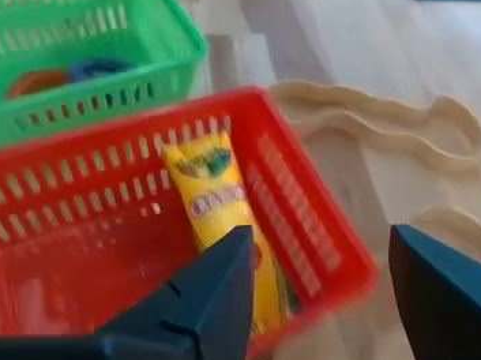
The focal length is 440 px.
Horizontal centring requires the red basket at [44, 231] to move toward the right.
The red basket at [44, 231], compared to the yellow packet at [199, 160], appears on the left side in the image.
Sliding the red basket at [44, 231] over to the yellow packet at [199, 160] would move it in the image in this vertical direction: up.
